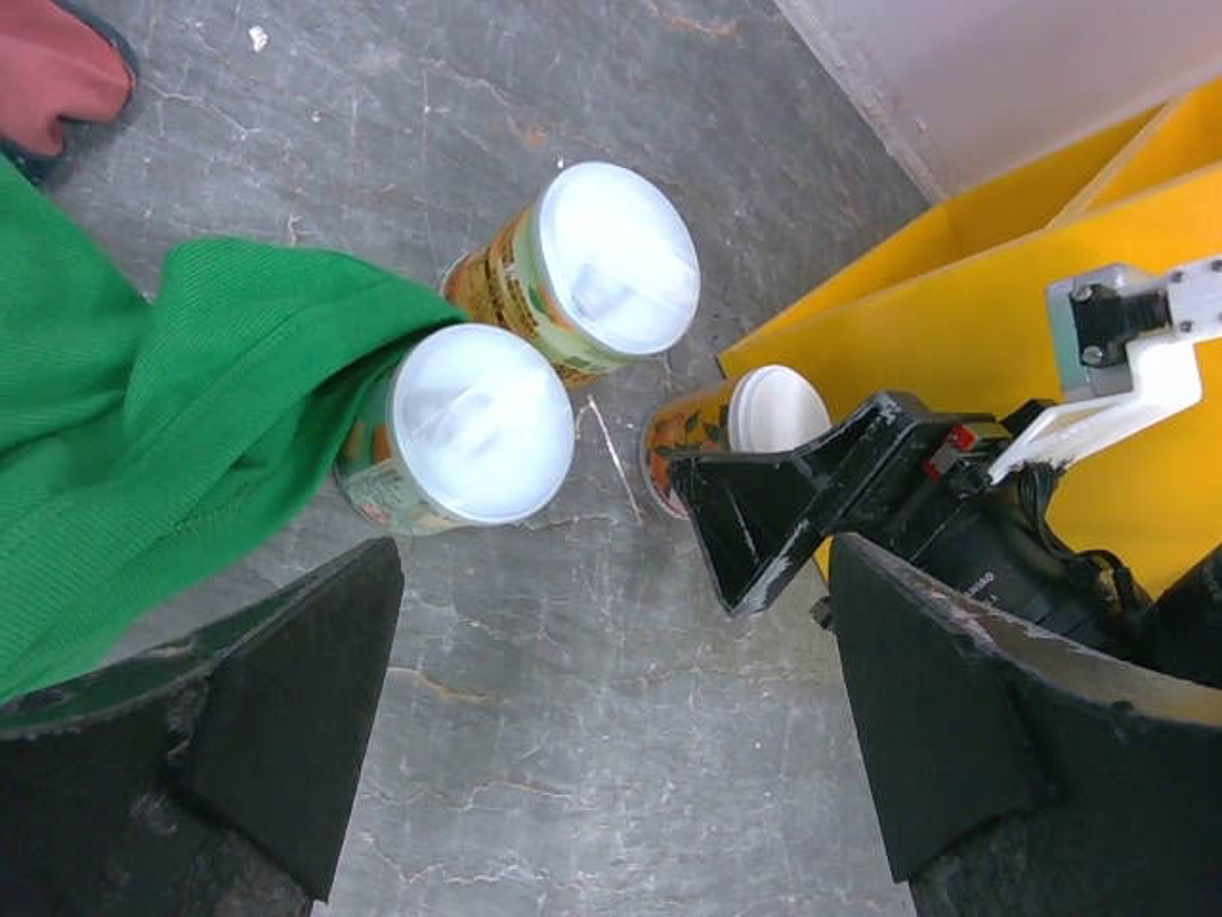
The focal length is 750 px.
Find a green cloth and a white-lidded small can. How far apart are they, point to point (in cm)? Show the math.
Green cloth: pixel (172, 425), depth ≈ 21.6 cm
White-lidded small can: pixel (592, 276), depth ≈ 27.0 cm
Offset across the image ≈ 13.3 cm
Depth offset = 27.0 - 21.6 = 5.4 cm
Straight-line distance = sqrt(offset across the image^2 + depth offset^2) = sqrt(13.3^2 + 5.4^2) = 14.4 cm
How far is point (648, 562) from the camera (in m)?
0.370
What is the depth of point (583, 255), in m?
0.268
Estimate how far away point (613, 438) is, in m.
0.371
